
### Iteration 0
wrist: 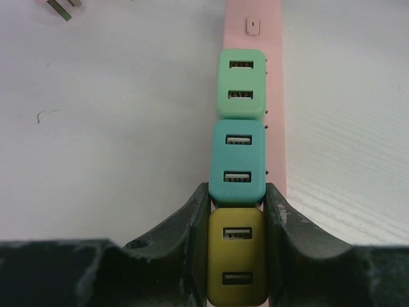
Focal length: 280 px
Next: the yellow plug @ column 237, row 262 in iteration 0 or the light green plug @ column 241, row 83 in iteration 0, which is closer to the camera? yellow plug
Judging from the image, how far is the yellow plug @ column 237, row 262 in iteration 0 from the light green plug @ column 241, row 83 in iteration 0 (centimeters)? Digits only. 8.4

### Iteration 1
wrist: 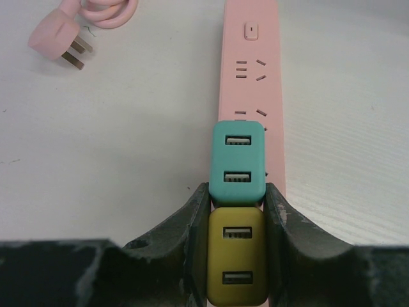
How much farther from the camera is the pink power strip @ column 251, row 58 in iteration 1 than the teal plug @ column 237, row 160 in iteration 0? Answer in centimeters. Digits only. 7.7
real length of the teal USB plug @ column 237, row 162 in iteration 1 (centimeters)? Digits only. 4.0
